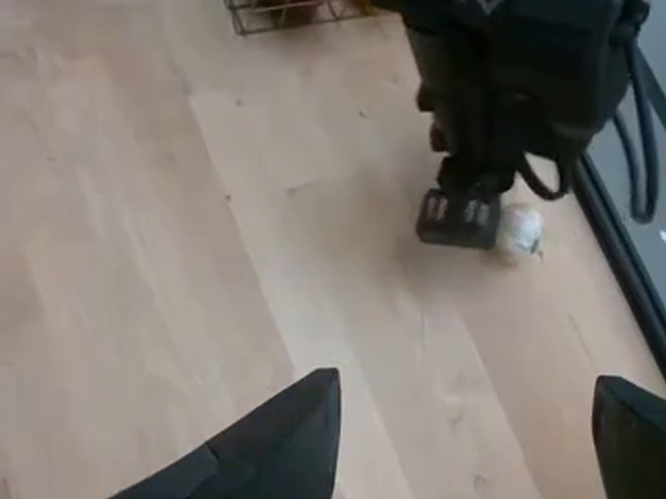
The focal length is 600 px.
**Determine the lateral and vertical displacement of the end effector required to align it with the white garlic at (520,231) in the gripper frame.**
7.6 centimetres to the right, 7.6 centimetres down

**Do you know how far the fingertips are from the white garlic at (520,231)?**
41.6 centimetres

